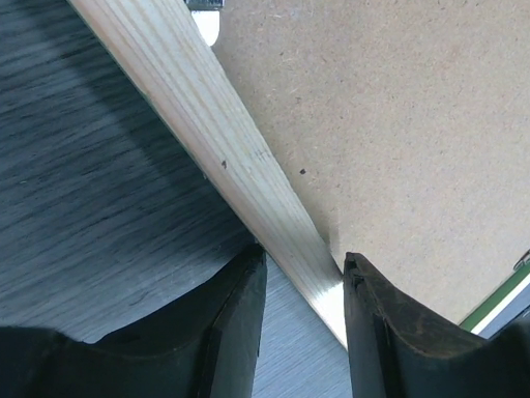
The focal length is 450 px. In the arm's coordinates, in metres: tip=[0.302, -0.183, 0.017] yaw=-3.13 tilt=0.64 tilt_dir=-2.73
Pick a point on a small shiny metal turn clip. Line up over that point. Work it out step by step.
Small shiny metal turn clip: pixel (202, 4)
Where the gripper would land: (295, 254)
Offset right in the picture ≈ -0.019 m
Offset up in the picture ≈ 0.080 m
Picture right, in the arm's axes = (cos(yaw), sin(yaw)) = (cos(-3.13), sin(-3.13)) = (-1.000, -0.012)
Picture up, in the arm's axes = (-sin(yaw), cos(yaw)) = (0.012, -1.000)
Move = offset right · picture right + offset up · picture up = -0.019 · (-1.000, -0.012) + 0.080 · (0.012, -1.000) = (0.020, -0.080) m
New position = tip + move = (0.302, -0.183) + (0.020, -0.080) = (0.322, -0.263) m
Distance to move = √(0.020² + (-0.080)²) = 0.082 m
Already lined up (within 0.02 m)? 0.082 ≥ 0.02, so no
